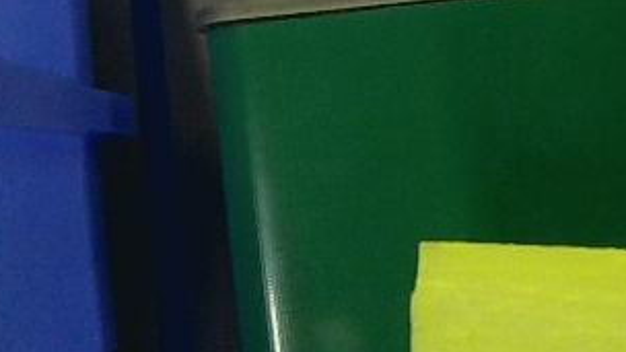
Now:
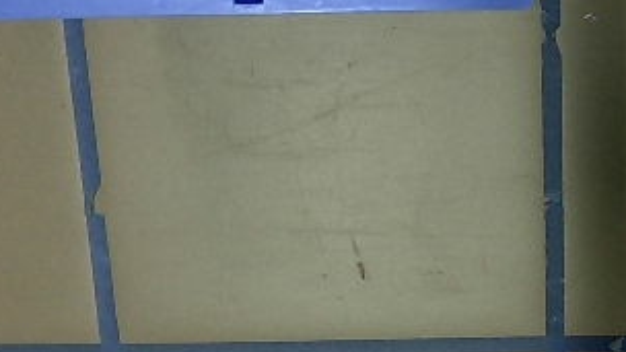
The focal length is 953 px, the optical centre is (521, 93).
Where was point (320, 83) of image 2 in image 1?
out of view
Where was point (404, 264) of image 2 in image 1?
out of view
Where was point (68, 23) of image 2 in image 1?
out of view
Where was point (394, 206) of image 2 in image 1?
out of view
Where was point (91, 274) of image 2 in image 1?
out of view
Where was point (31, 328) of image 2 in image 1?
out of view
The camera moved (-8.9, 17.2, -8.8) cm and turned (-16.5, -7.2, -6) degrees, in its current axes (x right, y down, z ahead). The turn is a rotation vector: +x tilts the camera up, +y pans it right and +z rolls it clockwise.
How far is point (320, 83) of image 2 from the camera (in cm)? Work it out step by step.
Same point in image 1: out of view, so can't triangulate
Depth ~ 48.4 cm
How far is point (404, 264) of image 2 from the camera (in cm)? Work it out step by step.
Same point in image 1: out of view, so can't triangulate
Depth ~ 50.5 cm
